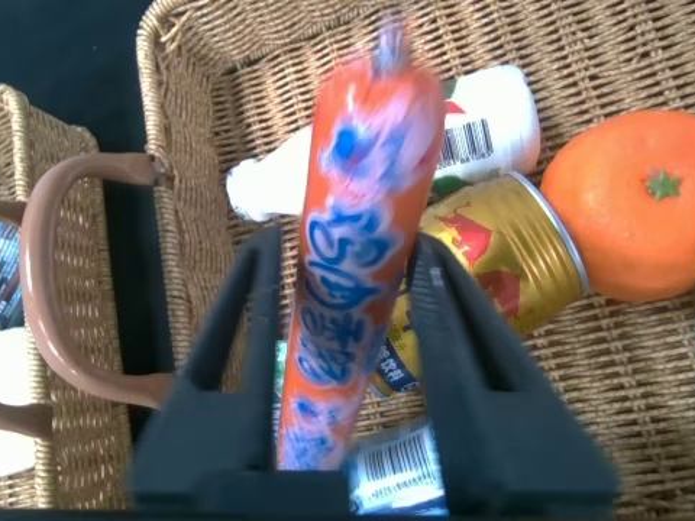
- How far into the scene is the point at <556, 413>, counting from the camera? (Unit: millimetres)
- 77 mm
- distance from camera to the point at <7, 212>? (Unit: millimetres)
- 207 mm
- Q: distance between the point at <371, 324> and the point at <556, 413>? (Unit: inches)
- 2.0 in
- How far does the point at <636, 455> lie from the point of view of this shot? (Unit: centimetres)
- 21.4 cm
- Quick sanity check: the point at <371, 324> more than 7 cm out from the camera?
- yes
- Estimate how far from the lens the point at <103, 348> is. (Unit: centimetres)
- 26.8 cm
